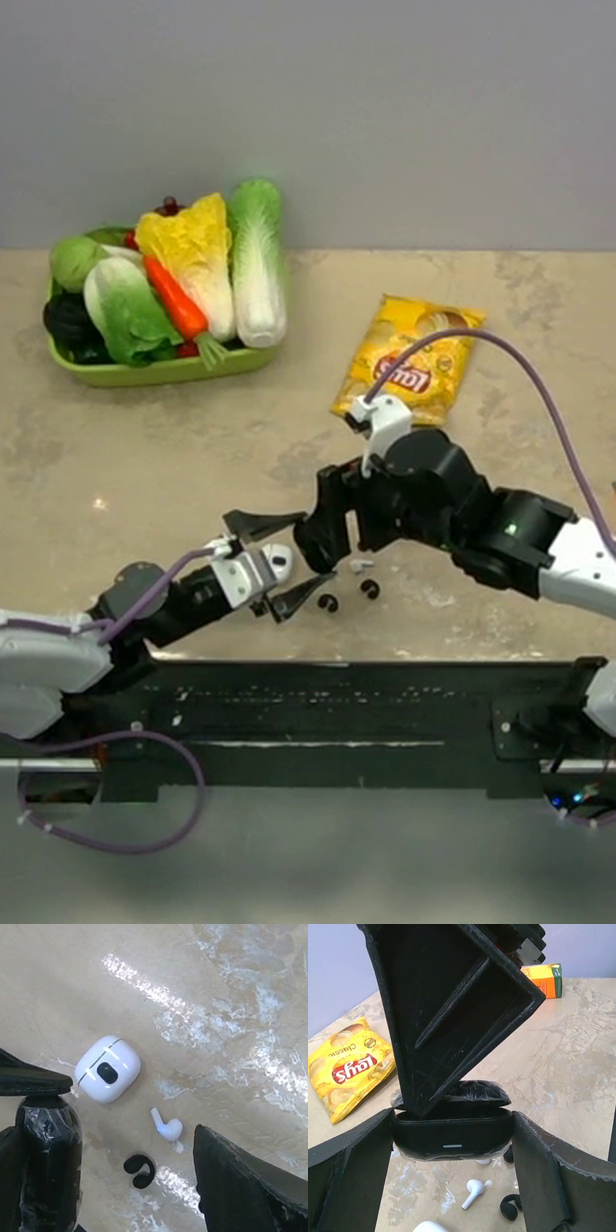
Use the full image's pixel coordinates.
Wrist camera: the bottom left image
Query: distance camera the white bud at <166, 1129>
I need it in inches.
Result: 11.7
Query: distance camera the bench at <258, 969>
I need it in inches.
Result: 12.0
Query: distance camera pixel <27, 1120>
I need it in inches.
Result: 5.6
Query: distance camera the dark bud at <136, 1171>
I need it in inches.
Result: 12.0
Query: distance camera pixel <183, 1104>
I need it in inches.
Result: 12.1
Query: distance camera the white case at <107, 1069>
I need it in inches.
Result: 11.8
